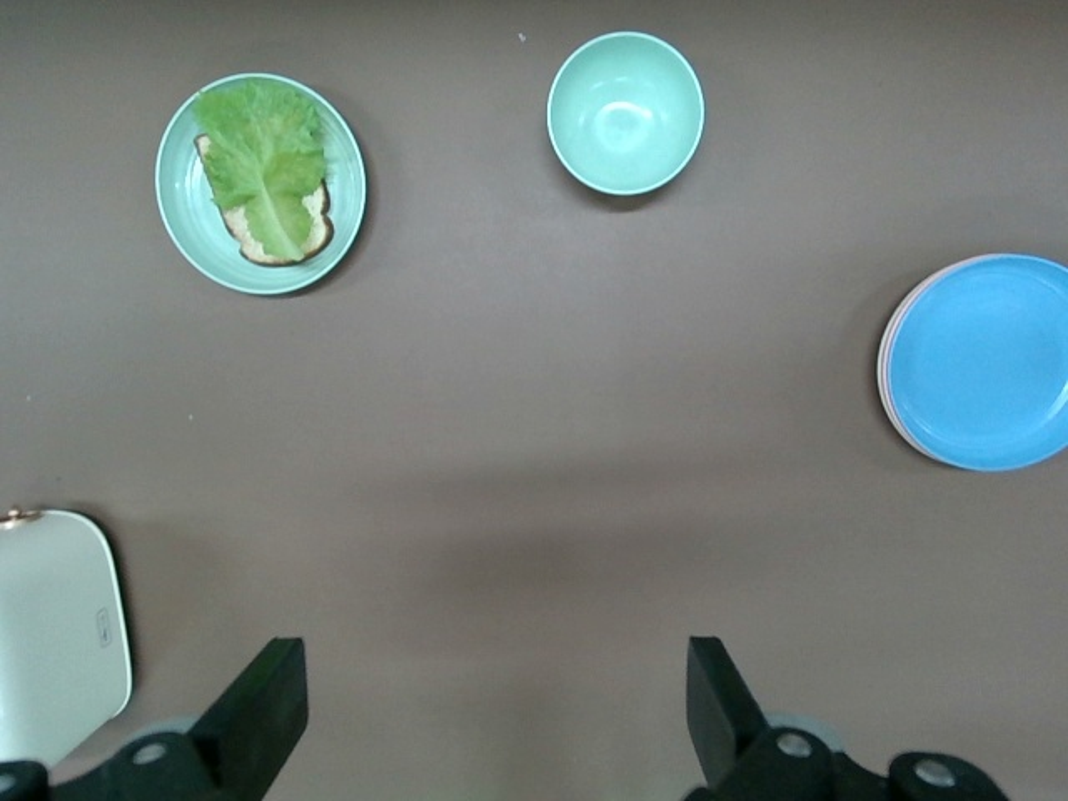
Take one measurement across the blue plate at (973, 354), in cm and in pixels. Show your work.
Physical size ≈ 19.7 cm
Edges: (973, 259), (973, 469)
Size in pixels = 469 - 259 = 210 px
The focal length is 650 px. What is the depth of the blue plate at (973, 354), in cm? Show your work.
Depth = focal length · physical size / size in pixels = 650 · 19.7 / 210 = 61.0 cm
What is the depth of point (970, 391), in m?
0.61
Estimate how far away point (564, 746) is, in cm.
68.7
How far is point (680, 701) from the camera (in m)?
0.68
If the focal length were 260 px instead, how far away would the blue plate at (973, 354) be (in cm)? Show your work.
Depth = focal length · physical size / size in pixels = 260 · 19.7 / 210 = 24.4 cm
